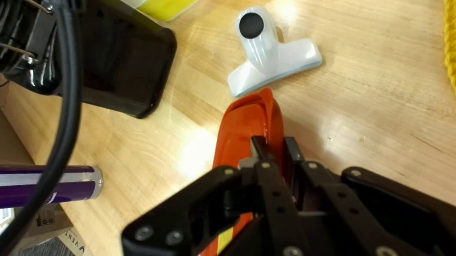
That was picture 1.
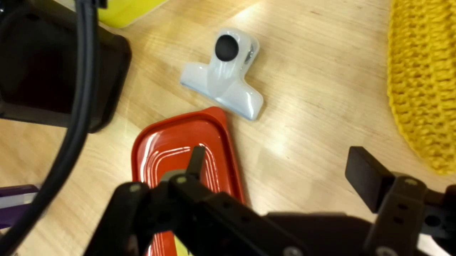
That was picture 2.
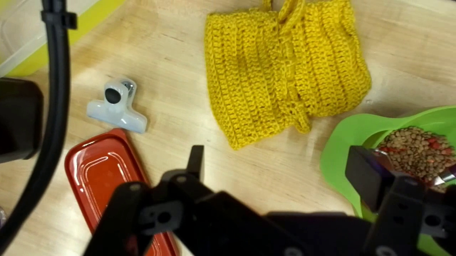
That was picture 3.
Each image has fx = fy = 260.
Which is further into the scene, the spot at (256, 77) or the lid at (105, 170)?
The lid at (105, 170).
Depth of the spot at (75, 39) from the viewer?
374 mm.
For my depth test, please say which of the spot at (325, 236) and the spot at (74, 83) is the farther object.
The spot at (74, 83).
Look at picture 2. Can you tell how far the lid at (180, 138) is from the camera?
273 mm.
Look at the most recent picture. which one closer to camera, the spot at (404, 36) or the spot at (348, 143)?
The spot at (348, 143).
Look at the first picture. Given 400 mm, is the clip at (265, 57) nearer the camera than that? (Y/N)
Y.
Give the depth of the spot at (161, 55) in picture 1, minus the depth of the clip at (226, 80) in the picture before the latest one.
84 mm.
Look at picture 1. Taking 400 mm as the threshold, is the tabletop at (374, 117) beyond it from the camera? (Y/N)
N.
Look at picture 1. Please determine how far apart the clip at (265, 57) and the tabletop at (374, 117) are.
104 mm.
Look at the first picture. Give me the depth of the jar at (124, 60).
285 mm.
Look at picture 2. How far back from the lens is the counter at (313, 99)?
234 mm.
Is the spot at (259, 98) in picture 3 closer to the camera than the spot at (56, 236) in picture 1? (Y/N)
Y.
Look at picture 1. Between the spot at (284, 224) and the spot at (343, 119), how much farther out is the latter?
143 mm.
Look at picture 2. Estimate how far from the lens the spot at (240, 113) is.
248 mm.
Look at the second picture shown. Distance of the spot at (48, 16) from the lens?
225 mm.
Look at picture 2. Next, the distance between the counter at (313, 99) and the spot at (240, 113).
68 mm.
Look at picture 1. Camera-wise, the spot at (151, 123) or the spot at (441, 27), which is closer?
The spot at (441, 27).
